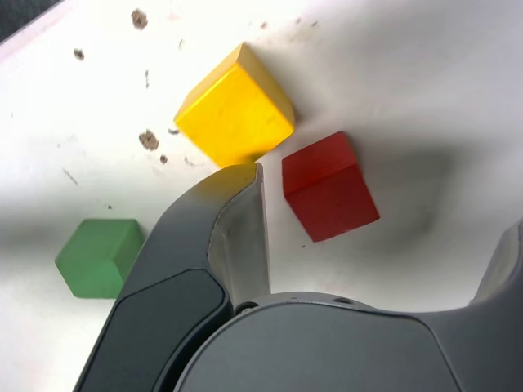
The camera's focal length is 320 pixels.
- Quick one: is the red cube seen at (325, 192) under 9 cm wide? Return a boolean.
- true
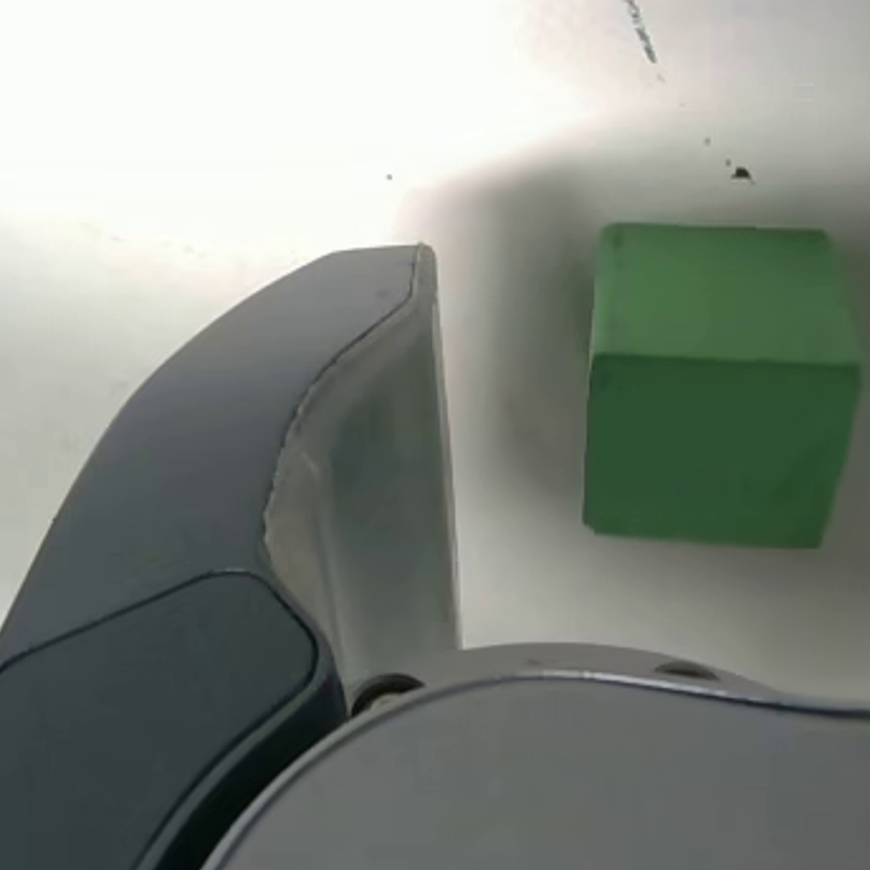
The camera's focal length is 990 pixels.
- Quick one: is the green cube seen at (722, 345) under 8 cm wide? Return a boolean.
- true
